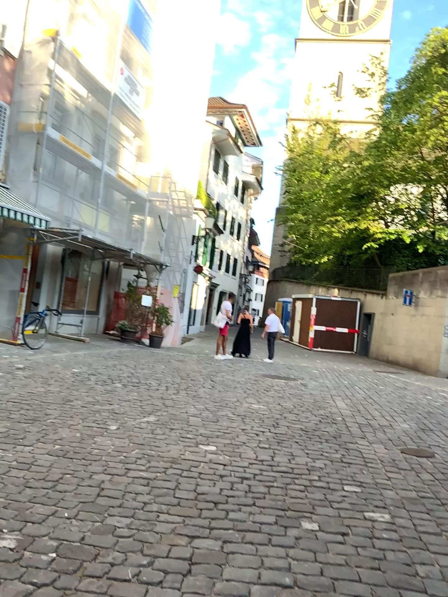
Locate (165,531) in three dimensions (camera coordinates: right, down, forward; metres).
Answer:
(-0.30, 1.26, 2.60)

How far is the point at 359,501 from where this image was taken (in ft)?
10.7

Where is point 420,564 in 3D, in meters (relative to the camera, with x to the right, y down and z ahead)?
(0.99, 1.37, 2.51)

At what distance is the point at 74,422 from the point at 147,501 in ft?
5.58

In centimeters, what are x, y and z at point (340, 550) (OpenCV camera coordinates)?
(61, 134, 257)

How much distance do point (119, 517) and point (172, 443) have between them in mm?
1481

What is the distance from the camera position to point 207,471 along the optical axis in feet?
11.9

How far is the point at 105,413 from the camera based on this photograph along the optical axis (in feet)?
15.8

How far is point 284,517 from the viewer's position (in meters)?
2.88

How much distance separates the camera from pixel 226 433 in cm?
474

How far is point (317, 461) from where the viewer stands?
13.6 feet

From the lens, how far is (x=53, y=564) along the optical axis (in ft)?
7.27

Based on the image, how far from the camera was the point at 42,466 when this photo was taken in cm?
345

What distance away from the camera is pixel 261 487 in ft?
11.1
